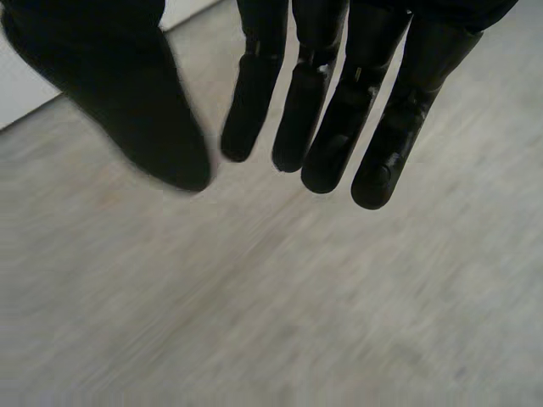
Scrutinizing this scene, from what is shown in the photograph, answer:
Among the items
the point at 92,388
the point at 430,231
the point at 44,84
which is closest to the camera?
the point at 92,388

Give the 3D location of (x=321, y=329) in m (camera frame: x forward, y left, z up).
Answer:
(0.518, -0.083, -0.200)

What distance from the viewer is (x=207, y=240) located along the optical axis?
1.946ft

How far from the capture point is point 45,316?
0.54 m

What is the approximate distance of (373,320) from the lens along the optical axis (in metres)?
0.52

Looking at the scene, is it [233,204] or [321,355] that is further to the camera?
[233,204]

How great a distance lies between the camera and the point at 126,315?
0.54 meters

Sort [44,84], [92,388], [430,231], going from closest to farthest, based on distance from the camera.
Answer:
[92,388] < [430,231] < [44,84]

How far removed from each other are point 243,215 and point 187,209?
0.11 m

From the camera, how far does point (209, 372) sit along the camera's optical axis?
0.49 metres

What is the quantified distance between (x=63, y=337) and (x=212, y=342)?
0.24 meters

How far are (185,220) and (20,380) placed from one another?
34.0cm

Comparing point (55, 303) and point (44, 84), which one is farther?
point (44, 84)

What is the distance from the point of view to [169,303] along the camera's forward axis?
0.54 m

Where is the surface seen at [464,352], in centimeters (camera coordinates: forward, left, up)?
(49.5, -29.3, -22.7)

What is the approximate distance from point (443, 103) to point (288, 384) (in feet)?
2.11

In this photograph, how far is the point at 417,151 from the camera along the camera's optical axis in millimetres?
668

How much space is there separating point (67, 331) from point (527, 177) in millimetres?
859

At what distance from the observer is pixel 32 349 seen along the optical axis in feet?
1.69

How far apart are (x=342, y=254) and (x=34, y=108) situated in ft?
2.41

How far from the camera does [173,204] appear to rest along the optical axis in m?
0.63

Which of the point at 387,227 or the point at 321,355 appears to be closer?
the point at 321,355

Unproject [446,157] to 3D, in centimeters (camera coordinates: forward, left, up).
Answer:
(66.0, -35.4, 8.6)
